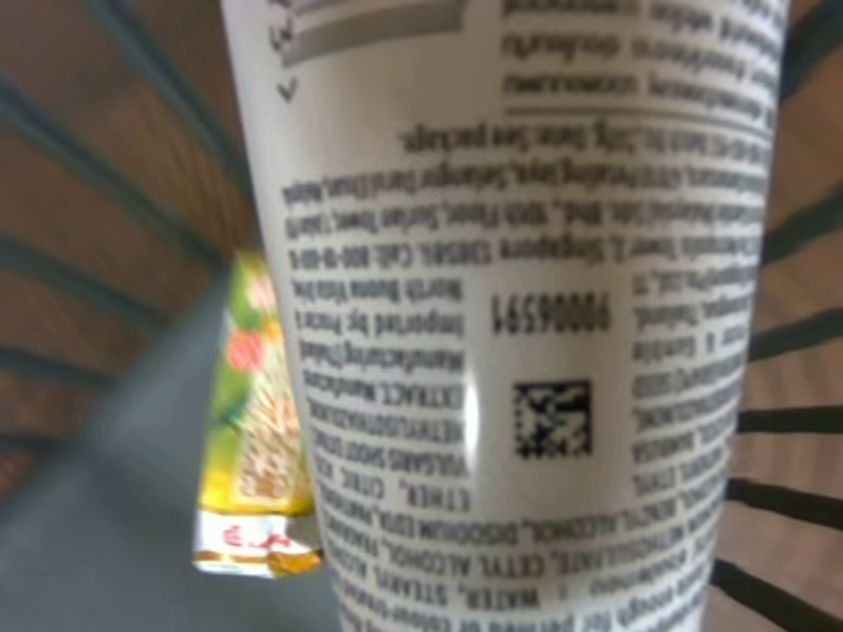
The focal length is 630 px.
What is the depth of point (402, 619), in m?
0.060
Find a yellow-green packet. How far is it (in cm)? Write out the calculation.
Pixel: (256, 534)
Edges: (257, 254), (257, 575)
Size in pixels = 575 − 254 = 321 px
True size ≈ 14.0 cm
Distance = focal length × true size ÷ size in pixels = 630 × 14.0 ÷ 321 = 27.5 cm
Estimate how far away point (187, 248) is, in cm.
26.4
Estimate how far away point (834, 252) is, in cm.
17.3
